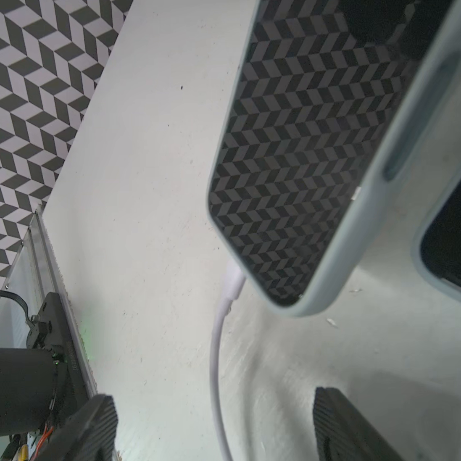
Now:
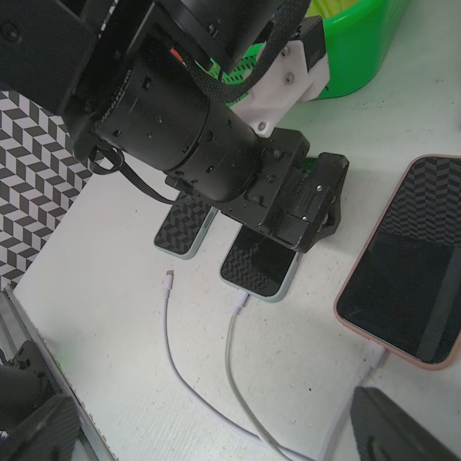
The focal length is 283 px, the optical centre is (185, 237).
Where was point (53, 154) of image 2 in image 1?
[60, 2]
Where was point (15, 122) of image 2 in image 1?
out of view
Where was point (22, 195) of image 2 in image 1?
[27, 79]
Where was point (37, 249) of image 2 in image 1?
[62, 158]
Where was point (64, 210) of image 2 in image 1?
[88, 96]
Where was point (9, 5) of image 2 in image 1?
out of view
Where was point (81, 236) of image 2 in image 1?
[110, 140]
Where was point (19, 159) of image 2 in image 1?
[9, 15]
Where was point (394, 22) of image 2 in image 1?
out of view
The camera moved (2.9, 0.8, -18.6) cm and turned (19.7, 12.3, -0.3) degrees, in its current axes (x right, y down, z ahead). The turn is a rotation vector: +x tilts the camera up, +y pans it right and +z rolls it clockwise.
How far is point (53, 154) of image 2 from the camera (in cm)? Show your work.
Match in image 1: (60, 2)
Lens distortion: small, but non-square pixels can throw off triangulation
Estimated depth: about 57.3 cm
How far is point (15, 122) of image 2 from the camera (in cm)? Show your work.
Match in image 1: out of view, so can't triangulate
Estimated depth: about 51.8 cm
